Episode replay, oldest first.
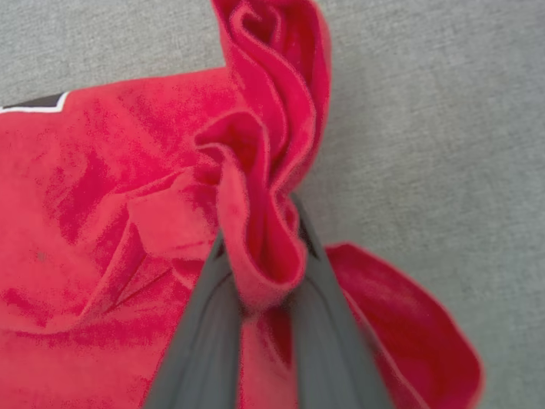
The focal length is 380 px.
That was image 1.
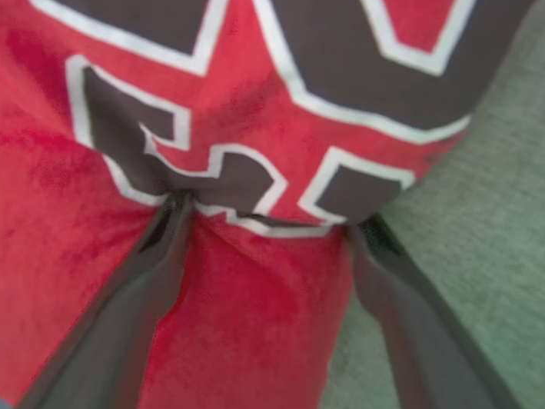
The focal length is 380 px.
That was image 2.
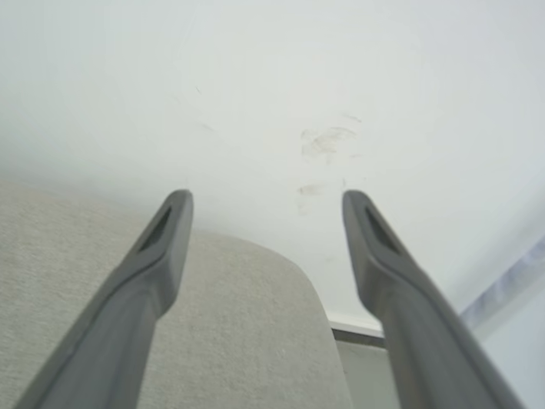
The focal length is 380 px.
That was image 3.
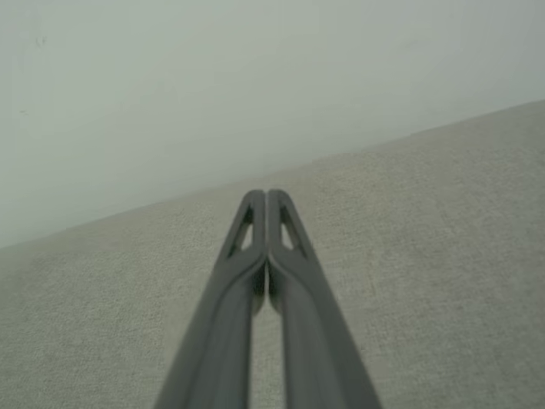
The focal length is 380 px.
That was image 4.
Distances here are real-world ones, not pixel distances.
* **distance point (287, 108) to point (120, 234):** 12.6 inches.
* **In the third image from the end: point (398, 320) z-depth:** 2.9 inches.
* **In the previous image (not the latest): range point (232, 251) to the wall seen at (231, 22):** 11.4 inches.
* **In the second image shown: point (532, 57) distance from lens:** 2.8 inches.
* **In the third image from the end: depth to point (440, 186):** 3.2 inches.
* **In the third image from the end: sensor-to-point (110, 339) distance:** 2.6 inches.
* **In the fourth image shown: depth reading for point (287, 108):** 23.8 inches.
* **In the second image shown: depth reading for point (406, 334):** 2.8 inches.
